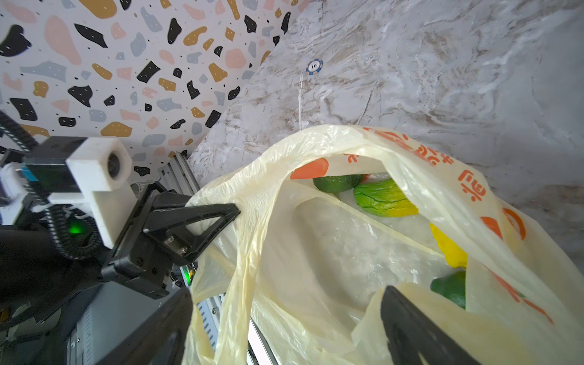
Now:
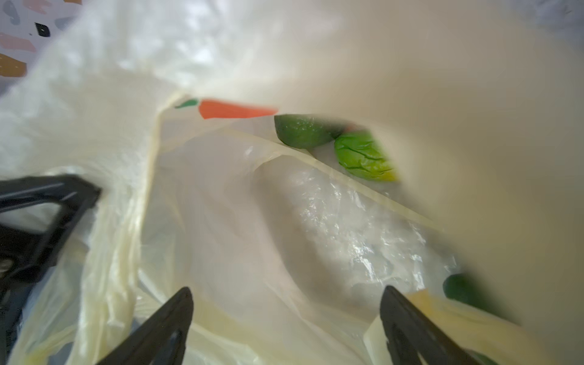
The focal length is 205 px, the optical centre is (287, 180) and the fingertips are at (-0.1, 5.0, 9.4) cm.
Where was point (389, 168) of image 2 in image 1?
[390, 207]
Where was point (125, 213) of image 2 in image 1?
[259, 221]
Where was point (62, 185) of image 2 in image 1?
[230, 208]
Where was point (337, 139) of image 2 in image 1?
[355, 187]
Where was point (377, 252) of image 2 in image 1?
[386, 267]
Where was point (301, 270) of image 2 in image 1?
[329, 282]
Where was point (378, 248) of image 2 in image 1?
[387, 265]
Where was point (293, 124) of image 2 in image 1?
[326, 177]
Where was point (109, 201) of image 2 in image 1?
[244, 217]
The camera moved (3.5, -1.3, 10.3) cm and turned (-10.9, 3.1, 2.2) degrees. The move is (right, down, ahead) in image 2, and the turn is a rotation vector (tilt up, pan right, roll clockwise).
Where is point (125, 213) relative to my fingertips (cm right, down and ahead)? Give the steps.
Same point in image 1: (259, 221)
Lens distortion: small
With the camera's turn undone = (259, 221) rotated by (10.9, -3.1, -2.2) degrees = (249, 183)
Disparity in x = 249 - 125 = 124 px
Pixels from centre = 249 - 287 = -38 px
Depth = (focal length * move right - pixels from centre * move ahead) / disparity = (205 * 3.5 - (-38) * 10.3) / 124 = (717.5 - (-391.4)) / 124 = 1108.9 / 124 = 8.9 cm
Right of the camera = (x - centre x) * depth / focal length = (125 - 287) * 8.9 / 205 = -7.0 cm
Down from the camera = (y - centre y) * depth / focal length = (213 - 180) * 8.9 / 205 = 1.4 cm
From the fingertips = (right, down, depth) - fingertips = (-7.0, 1.4, 8.9) - (-0.1, 5.0, 9.4) = (-6.9, -3.6, -0.5) cm
Between the fingers? no
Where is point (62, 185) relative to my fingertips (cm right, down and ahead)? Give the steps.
Same point in image 1: (230, 208)
Lens distortion: small
With the camera's turn undone = (230, 208) rotated by (10.9, -3.1, -2.2) degrees = (219, 171)
Disparity in x = 219 - 62 = 157 px
Pixels from centre = 219 - 287 = -68 px
Depth = (focal length * move right - pixels from centre * move ahead) / disparity = (205 * 3.5 - (-68) * 10.3) / 157 = (717.5 - (-700.4)) / 157 = 1417.9 / 157 = 9.0 cm
Right of the camera = (x - centre x) * depth / focal length = (62 - 287) * 9.0 / 205 = -9.9 cm
Down from the camera = (y - centre y) * depth / focal length = (185 - 180) * 9.0 / 205 = 0.2 cm
From the fingertips = (right, down, depth) - fingertips = (-9.9, 0.2, 9.0) - (-0.1, 5.0, 9.4) = (-9.8, -4.8, -0.4) cm
Between the fingers? no
